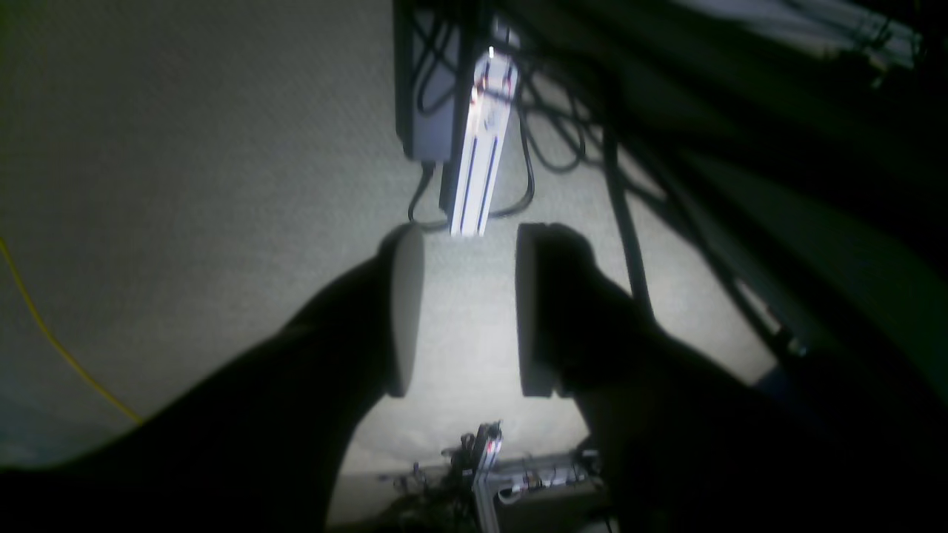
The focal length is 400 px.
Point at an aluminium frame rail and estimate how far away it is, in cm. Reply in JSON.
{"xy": [481, 149], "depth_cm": 58.1}
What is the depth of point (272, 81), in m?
0.511
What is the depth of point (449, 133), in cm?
55.9
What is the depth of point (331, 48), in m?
0.495
